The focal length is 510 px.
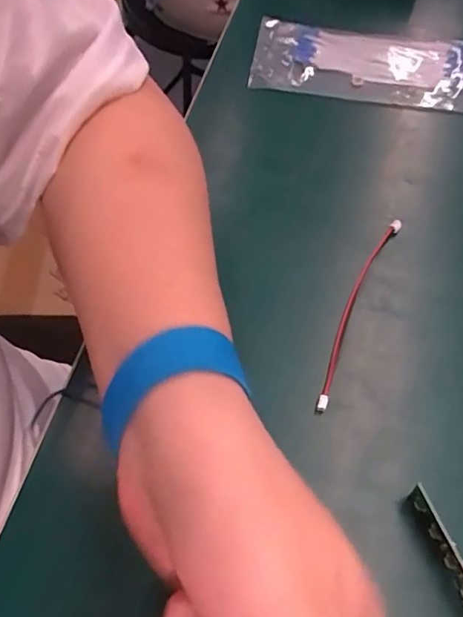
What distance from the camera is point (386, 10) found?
473 millimetres

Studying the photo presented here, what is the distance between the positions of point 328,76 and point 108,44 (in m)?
0.194

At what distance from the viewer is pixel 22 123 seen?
8.97 inches

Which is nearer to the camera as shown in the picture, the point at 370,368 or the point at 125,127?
the point at 125,127

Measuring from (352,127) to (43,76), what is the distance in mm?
225

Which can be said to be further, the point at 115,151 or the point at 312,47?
the point at 312,47

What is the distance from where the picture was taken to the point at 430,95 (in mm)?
372

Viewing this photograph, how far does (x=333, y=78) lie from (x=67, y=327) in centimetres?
48.5

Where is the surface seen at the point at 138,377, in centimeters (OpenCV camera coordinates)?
(-2.9, 2.2, 16.2)

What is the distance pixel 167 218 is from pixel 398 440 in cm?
15.4

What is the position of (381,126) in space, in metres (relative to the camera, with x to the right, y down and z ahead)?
(0.104, -0.125, 0.365)

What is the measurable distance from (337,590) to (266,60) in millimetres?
374

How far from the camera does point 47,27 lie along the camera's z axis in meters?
0.218

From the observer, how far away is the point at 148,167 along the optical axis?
0.230 metres

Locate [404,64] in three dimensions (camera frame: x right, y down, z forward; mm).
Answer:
(128, -181, 396)

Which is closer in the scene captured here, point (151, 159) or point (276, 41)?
point (151, 159)

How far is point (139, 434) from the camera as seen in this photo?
6.05 inches

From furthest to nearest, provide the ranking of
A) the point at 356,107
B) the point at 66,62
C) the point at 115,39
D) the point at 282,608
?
the point at 356,107 → the point at 115,39 → the point at 66,62 → the point at 282,608

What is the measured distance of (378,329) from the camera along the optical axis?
280 mm

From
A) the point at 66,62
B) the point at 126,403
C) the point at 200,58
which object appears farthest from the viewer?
the point at 200,58

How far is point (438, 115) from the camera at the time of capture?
372 millimetres

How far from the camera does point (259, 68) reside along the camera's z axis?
15.68 inches

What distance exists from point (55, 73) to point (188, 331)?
13.4 centimetres
